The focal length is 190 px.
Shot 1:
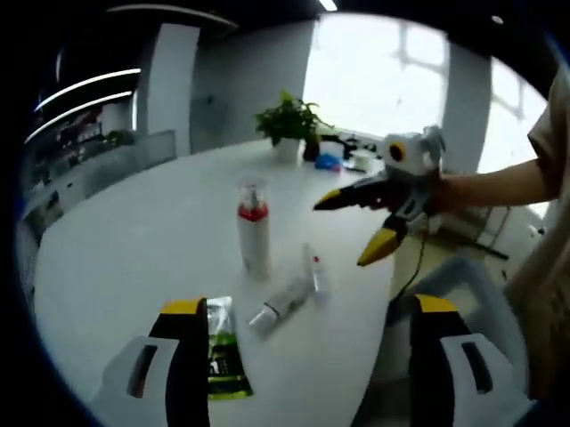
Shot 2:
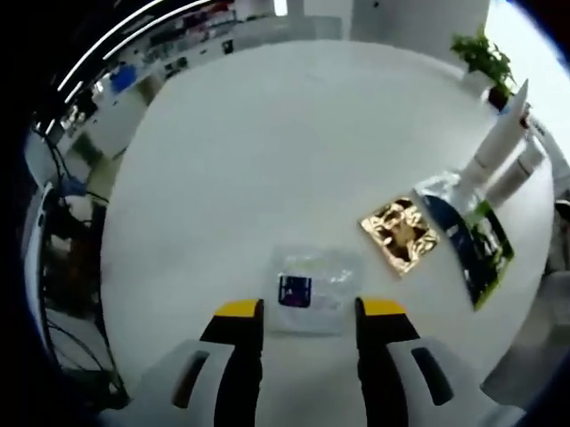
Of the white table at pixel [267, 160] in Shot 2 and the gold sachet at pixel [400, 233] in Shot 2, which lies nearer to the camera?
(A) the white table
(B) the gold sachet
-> (B)
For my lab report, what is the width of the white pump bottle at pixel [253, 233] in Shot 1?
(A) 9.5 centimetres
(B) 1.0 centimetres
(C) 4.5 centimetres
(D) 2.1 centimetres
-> (C)
